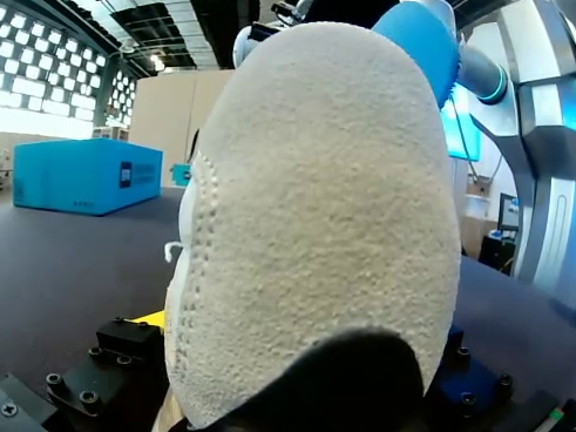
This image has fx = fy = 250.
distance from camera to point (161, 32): 377.7 centimeters.
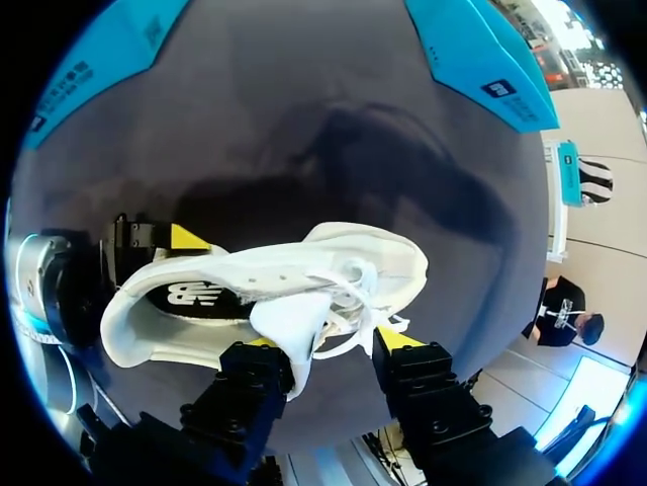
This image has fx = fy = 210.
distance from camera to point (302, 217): 20.8 centimeters.
